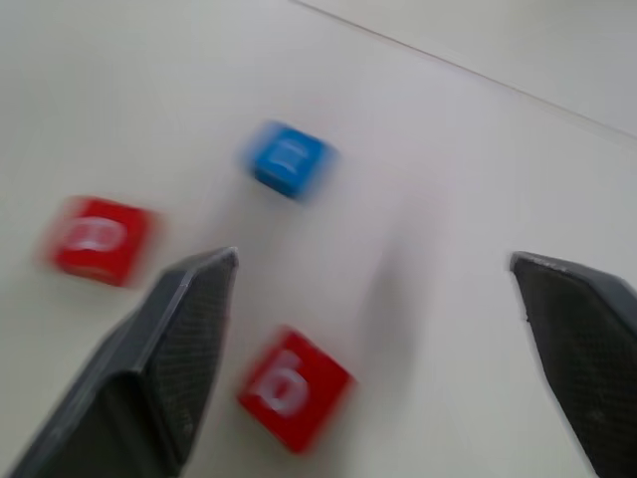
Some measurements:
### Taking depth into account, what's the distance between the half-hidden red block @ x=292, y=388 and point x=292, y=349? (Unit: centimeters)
1.3 centimetres.

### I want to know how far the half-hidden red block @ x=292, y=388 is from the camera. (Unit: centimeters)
12.9 centimetres.

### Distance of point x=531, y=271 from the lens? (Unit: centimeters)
9.1 centimetres.

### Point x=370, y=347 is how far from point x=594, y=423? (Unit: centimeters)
8.5 centimetres.

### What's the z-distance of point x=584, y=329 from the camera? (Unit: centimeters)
7.1 centimetres.

